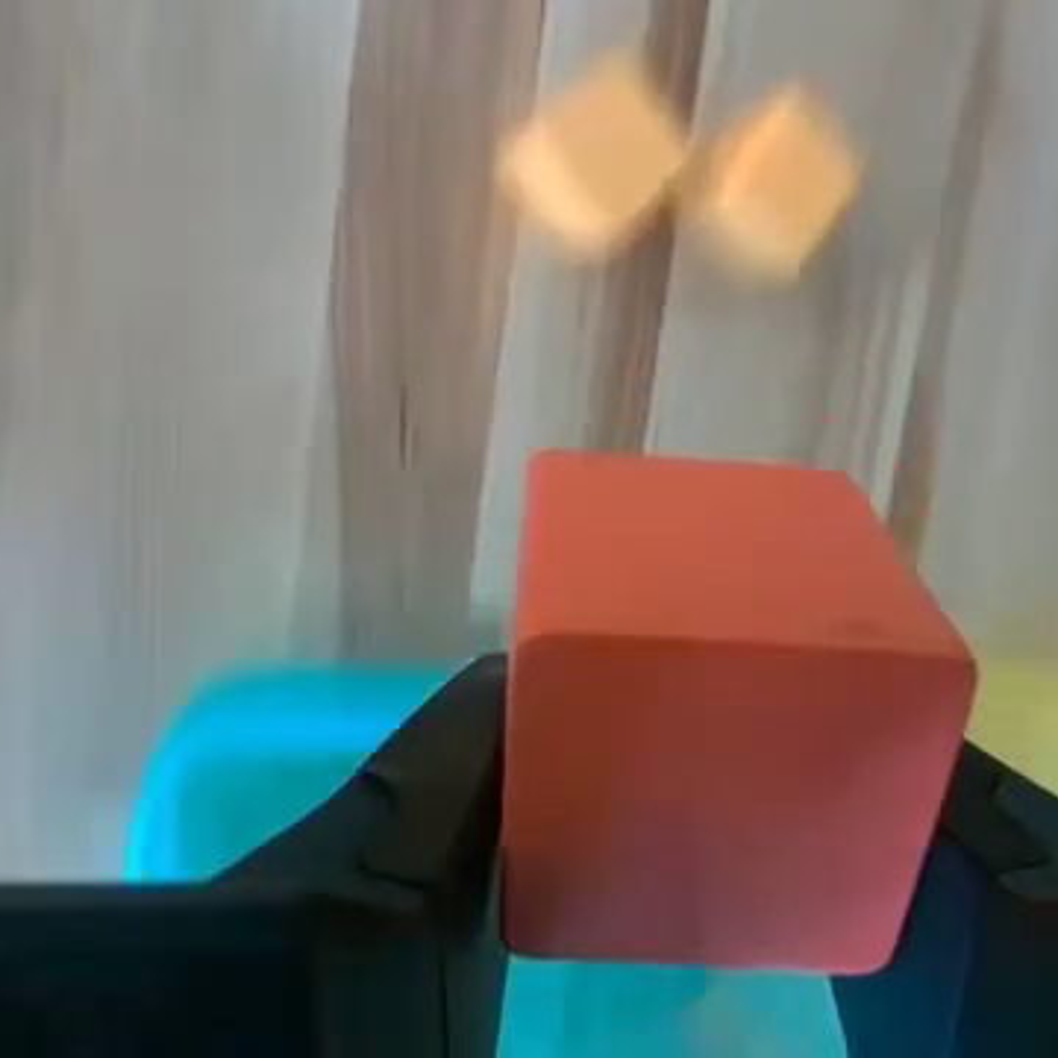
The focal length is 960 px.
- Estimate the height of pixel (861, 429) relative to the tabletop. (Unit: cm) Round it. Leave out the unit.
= 0
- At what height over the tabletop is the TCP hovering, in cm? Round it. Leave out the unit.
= 14
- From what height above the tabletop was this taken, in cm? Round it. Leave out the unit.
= 24
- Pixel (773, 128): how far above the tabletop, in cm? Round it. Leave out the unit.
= 3
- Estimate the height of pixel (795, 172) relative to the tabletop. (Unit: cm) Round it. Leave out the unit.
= 3
